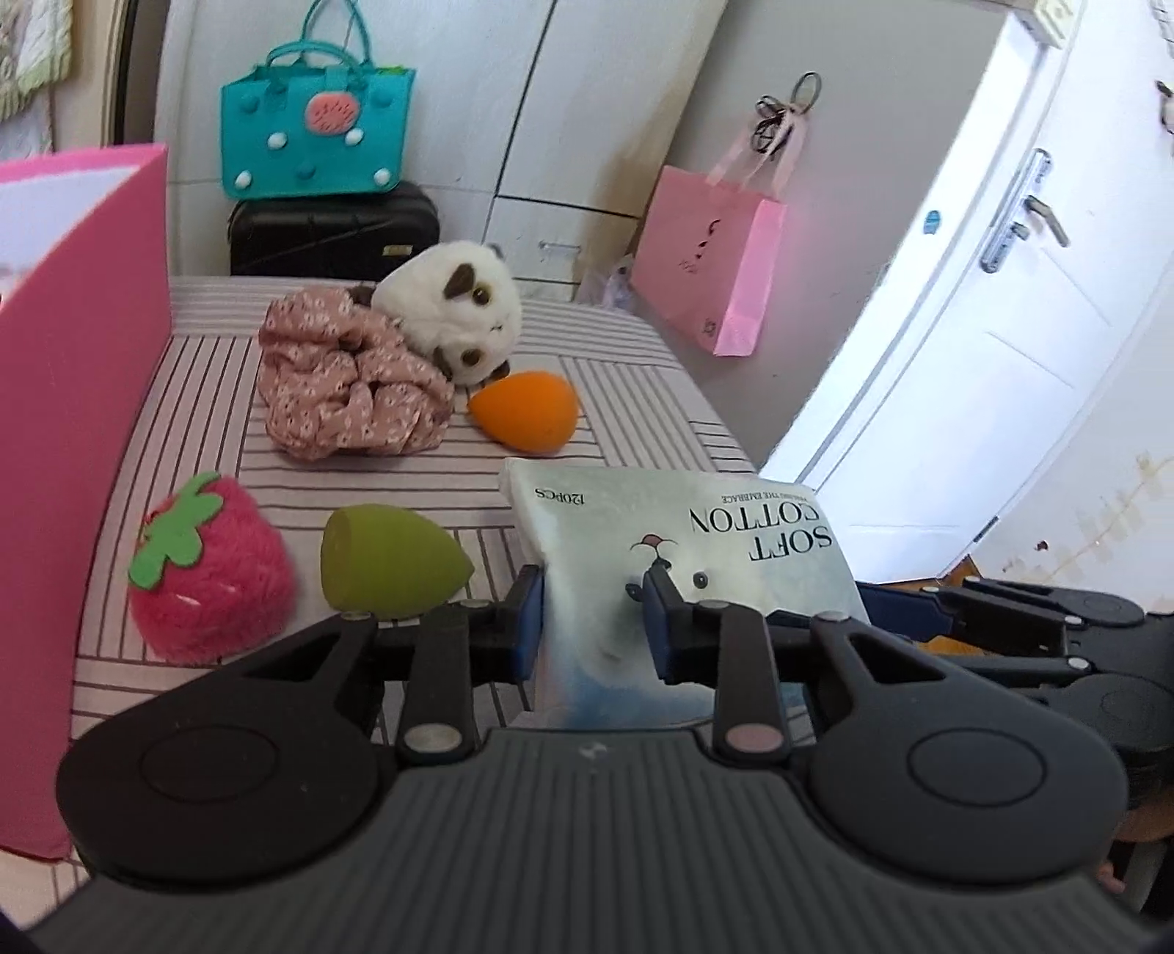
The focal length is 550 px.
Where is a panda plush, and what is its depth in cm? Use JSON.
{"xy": [451, 312], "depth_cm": 24.9}
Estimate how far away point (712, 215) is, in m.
0.867
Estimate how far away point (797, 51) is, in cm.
72.4
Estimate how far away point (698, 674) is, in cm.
10.6
